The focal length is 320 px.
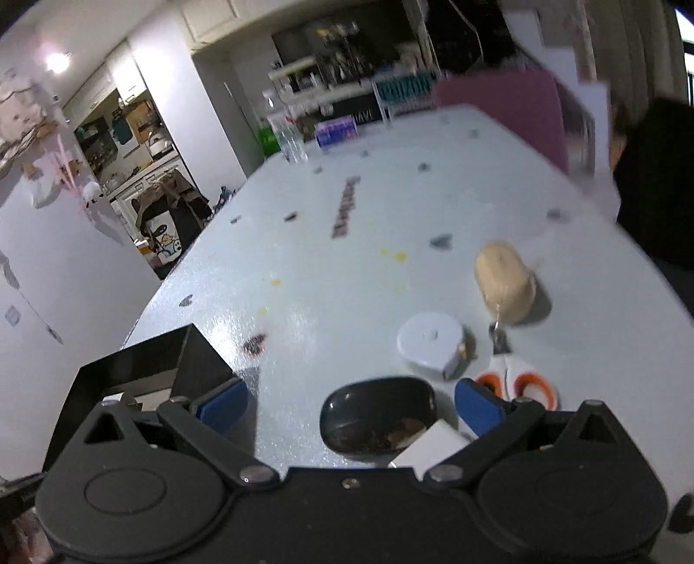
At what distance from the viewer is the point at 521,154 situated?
1.545 feet

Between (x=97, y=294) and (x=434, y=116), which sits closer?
(x=434, y=116)

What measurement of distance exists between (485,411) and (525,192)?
379mm

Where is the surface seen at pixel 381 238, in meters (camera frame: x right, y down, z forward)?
(0.033, -0.076, 0.389)

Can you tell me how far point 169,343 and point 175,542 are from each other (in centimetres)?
27.3

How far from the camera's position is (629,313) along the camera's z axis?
0.20 meters

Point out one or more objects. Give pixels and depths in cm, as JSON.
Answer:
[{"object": "scissors", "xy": [521, 382], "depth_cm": 19.1}, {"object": "black oval case", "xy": [378, 417], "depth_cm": 18.6}]

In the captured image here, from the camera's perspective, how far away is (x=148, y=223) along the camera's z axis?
49.04 inches

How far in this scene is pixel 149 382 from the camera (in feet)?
0.96

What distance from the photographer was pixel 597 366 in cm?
18.0

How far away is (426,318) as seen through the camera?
25.0 centimetres

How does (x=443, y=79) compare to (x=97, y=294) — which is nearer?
(x=97, y=294)

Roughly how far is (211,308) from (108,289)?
3.333 feet

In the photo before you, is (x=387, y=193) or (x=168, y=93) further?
(x=168, y=93)

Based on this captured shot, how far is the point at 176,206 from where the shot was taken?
136.5 cm

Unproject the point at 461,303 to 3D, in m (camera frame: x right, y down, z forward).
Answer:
(0.093, 0.002, 0.271)

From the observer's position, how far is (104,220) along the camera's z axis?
100.9 centimetres

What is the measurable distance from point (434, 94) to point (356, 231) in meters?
1.48
